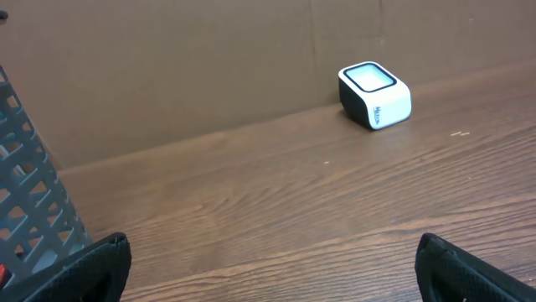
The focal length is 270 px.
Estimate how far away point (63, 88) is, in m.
0.548
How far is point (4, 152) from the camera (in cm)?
20.3
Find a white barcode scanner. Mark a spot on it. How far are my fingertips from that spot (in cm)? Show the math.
Where the fingertips would meet: pixel (266, 248), depth ≈ 9.5 cm
White barcode scanner: pixel (374, 95), depth ≈ 46.1 cm
Ahead = object depth − fingertip depth = 46.1 − 9.5 = 36.6 cm
Right of the fingertips ≈ 18.0 cm
Down from the fingertips ≈ -13.0 cm
Straight-line distance = √(ahead² + right² + down²) = √(36.6² + 18.0² + (-13.0)²) = 42.8 cm
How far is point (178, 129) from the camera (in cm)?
61.4
